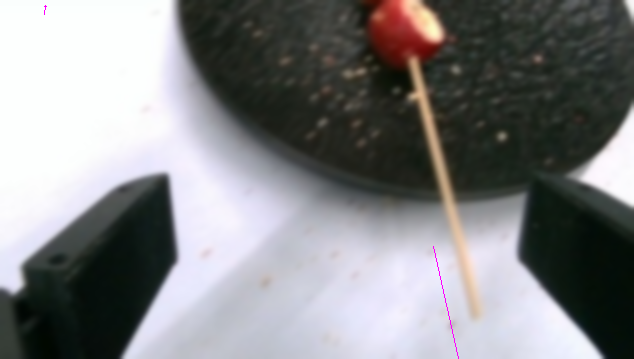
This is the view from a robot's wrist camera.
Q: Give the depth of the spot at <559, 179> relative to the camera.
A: The camera is 9.0 centimetres from the spot at <559, 179>.
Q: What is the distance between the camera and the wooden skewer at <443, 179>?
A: 14.5 centimetres or so.
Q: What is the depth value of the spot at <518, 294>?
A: That's 15.3 centimetres.
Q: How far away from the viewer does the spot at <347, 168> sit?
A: Around 14.3 centimetres.
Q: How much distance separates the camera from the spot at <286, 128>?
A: About 15.0 centimetres from the camera.
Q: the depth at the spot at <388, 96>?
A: 17.3 centimetres from the camera.
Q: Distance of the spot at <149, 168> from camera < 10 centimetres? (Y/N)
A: N
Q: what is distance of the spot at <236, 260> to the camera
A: Close to 14.8 centimetres.
